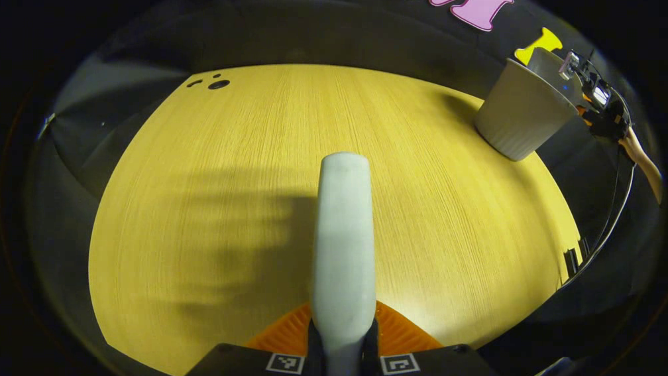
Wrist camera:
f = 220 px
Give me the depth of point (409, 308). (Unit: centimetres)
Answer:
Relative to the camera, point (409, 308) sits at a depth of 18.4 cm.
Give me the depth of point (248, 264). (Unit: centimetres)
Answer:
Relative to the camera, point (248, 264) sits at a depth of 19.3 cm.
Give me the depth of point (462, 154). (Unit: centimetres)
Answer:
Relative to the camera, point (462, 154) sits at a depth of 36.2 cm.
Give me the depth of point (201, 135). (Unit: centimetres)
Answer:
Relative to the camera, point (201, 135) sits at a depth of 29.6 cm.
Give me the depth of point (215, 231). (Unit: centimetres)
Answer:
Relative to the camera, point (215, 231) sits at a depth of 20.8 cm.
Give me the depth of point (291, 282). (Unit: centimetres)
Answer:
Relative to the camera, point (291, 282) sits at a depth of 18.9 cm.
